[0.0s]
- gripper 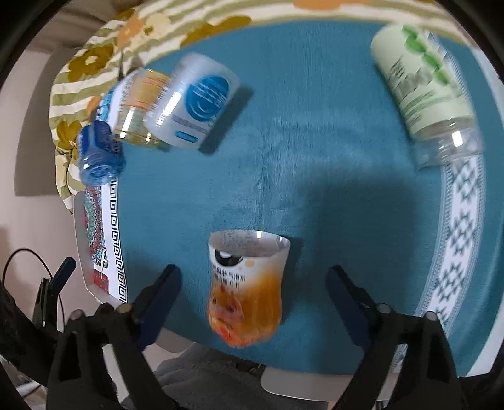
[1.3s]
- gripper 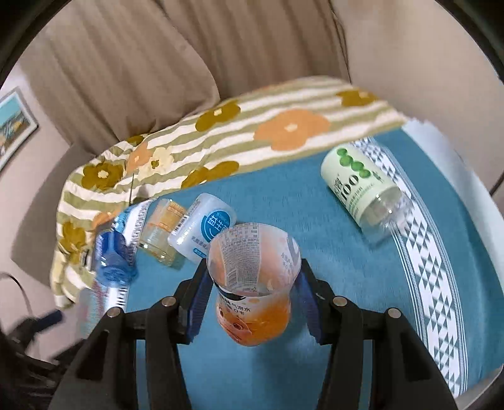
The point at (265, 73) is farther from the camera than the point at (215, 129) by 7.7 inches.
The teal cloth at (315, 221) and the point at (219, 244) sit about 5.7 inches from each other.
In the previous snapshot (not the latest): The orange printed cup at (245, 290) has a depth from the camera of 4.0 inches.
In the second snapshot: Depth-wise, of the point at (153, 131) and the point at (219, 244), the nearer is the point at (219, 244).
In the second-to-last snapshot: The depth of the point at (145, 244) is 8.0 inches.
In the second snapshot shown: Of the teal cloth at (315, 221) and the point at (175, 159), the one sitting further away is the point at (175, 159).
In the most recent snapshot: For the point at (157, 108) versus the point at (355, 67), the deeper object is the point at (157, 108).
